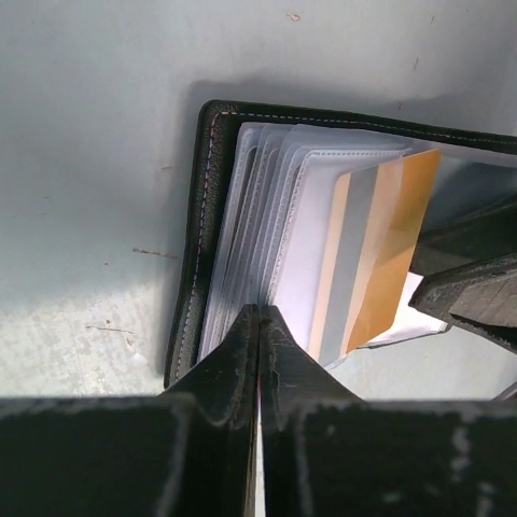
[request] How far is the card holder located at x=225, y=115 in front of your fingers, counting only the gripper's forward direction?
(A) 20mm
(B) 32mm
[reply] (B) 32mm
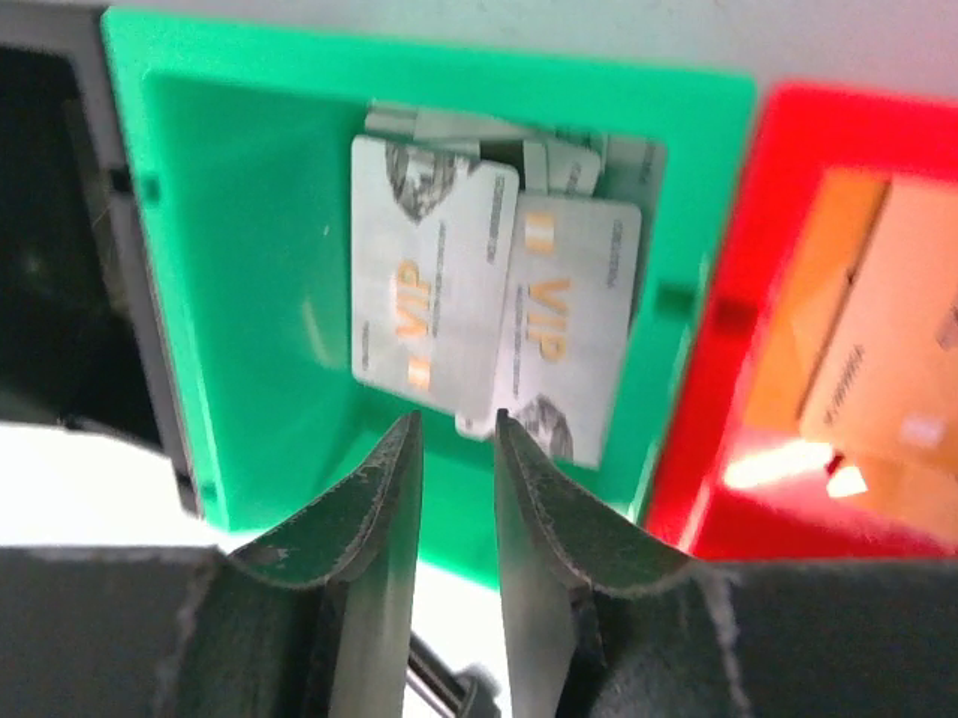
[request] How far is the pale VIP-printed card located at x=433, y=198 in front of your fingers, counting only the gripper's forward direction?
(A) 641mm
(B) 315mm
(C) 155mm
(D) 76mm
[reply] (D) 76mm
